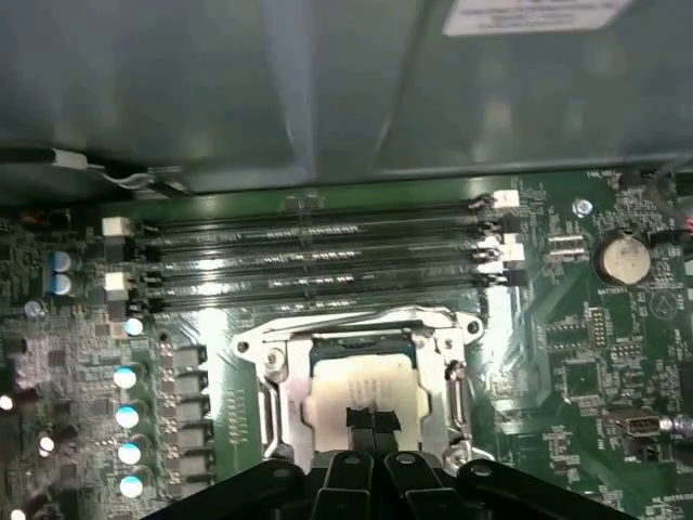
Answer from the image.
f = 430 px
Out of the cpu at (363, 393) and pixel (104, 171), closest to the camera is pixel (104, 171).
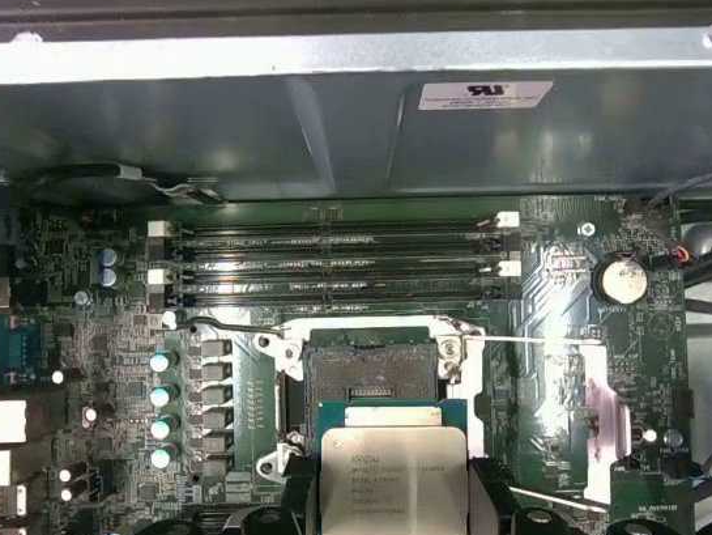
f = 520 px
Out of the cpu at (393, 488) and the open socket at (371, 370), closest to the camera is the cpu.
